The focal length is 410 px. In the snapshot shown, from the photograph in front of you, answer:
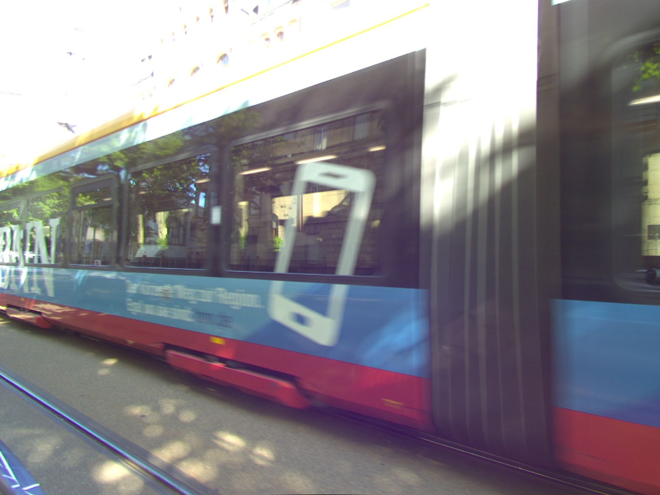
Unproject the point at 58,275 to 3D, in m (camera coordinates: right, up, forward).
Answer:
(-4.27, -0.43, 6.41)

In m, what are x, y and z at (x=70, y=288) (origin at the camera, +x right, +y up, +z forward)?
(-3.96, -0.61, 6.21)

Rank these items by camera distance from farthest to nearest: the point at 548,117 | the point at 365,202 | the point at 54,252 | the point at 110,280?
the point at 54,252 > the point at 110,280 > the point at 365,202 > the point at 548,117

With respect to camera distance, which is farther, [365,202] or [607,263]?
[365,202]

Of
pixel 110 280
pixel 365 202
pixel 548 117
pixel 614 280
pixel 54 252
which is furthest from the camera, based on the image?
pixel 54 252

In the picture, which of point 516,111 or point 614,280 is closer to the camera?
point 614,280

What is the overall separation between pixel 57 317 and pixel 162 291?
382 cm

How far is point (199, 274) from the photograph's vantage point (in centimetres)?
411

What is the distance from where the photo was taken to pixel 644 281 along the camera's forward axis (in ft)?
6.92

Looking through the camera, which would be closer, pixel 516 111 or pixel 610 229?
pixel 610 229

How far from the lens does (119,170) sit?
17.2ft

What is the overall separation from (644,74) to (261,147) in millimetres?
2662

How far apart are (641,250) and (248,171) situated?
5.47 metres

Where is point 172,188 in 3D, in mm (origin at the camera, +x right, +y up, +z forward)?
(-1814, 655, 4692)

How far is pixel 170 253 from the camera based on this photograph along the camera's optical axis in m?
4.70

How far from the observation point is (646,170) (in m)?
2.09

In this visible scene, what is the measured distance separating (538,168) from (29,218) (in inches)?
325

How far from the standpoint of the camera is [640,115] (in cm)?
209

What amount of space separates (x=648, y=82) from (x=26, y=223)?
30.1 ft

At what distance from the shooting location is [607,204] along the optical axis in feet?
7.13

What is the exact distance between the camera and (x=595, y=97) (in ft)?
7.38

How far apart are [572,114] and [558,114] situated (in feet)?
0.25

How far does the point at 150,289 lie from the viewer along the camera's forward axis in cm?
470
